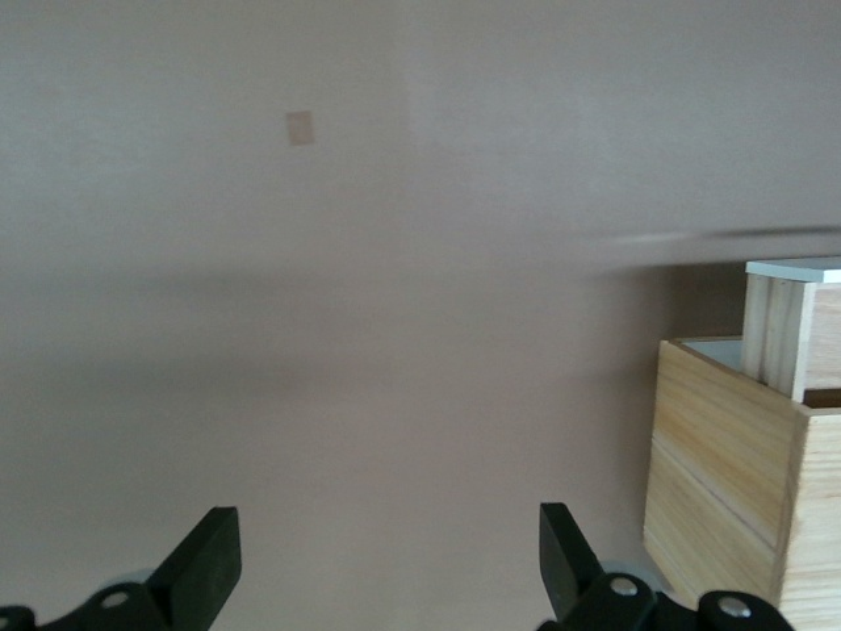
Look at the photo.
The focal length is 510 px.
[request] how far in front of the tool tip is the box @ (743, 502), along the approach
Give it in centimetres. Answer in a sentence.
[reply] For the fingertips to be even with the box @ (743, 502), the arm must advance 24.8 centimetres.
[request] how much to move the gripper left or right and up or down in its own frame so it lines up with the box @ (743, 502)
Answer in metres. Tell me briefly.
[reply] Go 0.275 metres right and 0.111 metres down.
